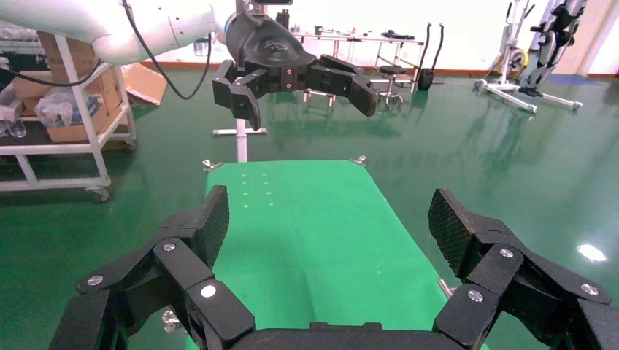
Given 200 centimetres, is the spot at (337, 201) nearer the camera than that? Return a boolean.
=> true
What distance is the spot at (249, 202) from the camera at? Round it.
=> 109 centimetres
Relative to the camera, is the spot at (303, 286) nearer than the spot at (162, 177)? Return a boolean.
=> true
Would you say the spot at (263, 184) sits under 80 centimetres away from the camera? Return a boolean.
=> false
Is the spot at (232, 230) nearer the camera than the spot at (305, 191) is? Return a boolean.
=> true
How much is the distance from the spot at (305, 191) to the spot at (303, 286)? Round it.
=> 44 centimetres
